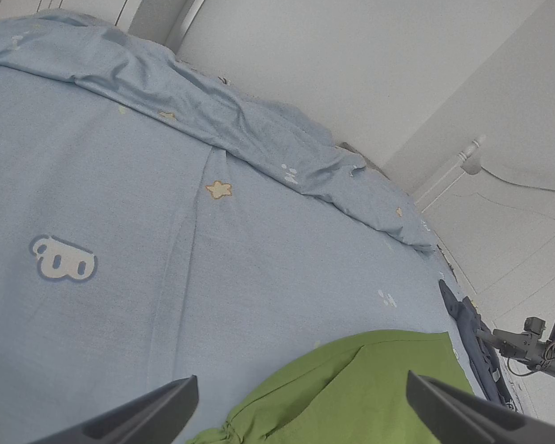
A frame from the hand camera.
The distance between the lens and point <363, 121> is 1.43 meters.
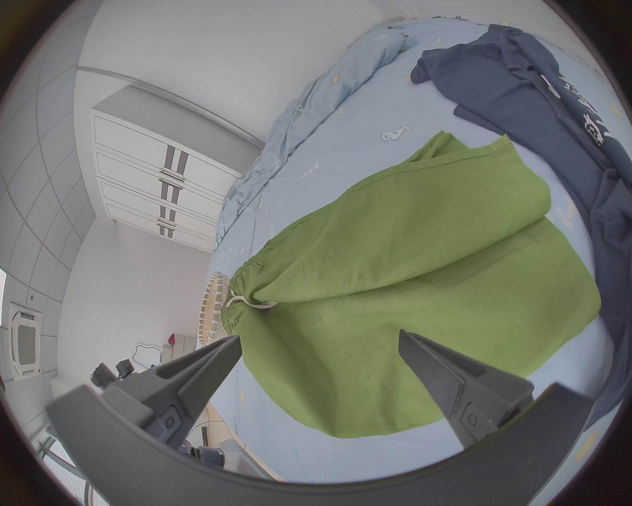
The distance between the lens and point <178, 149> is 0.94 meters.
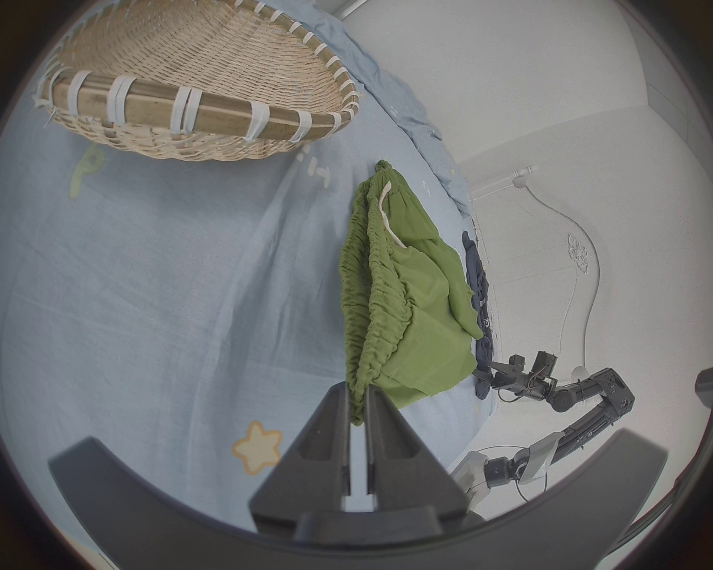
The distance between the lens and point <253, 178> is 0.13 meters.
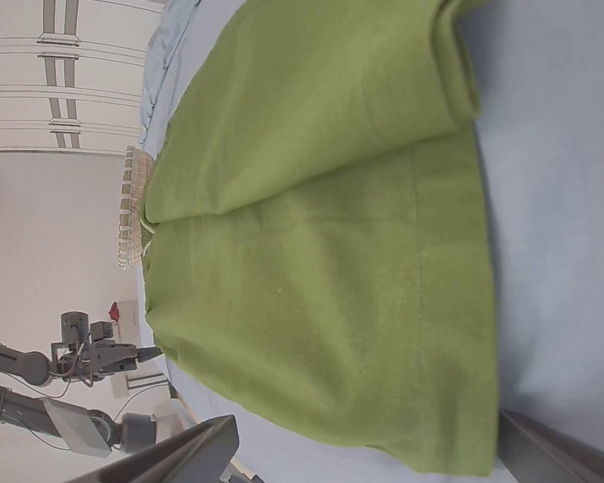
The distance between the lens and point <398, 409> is 0.07 meters.
